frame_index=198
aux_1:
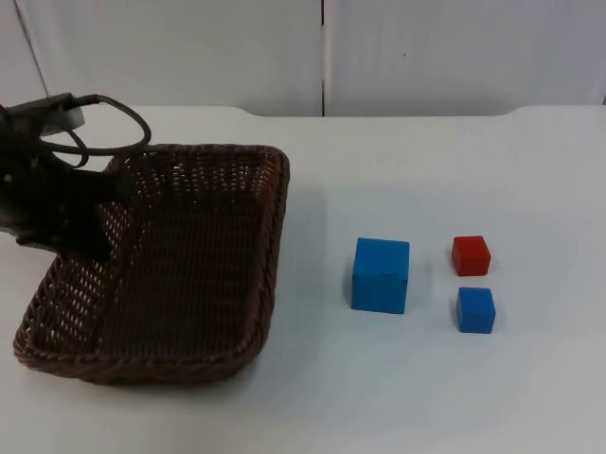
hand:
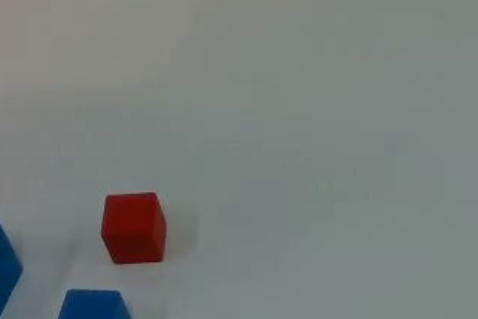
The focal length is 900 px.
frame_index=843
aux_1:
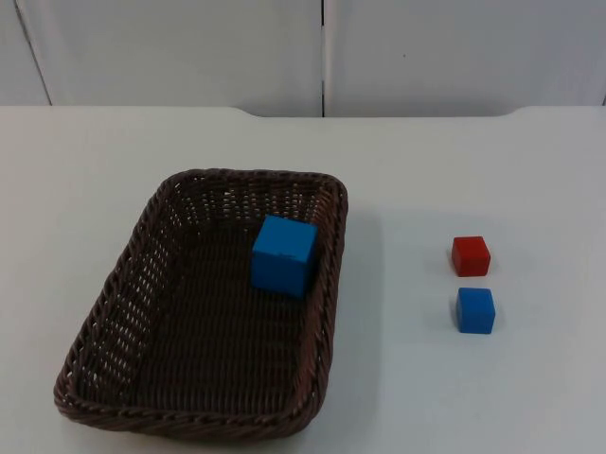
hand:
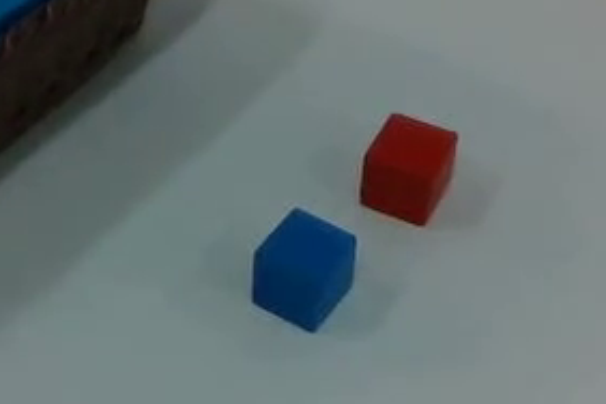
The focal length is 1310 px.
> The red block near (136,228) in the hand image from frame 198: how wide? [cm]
Approx. 4 centimetres.
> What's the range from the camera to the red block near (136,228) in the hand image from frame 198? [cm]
Approx. 50 centimetres.
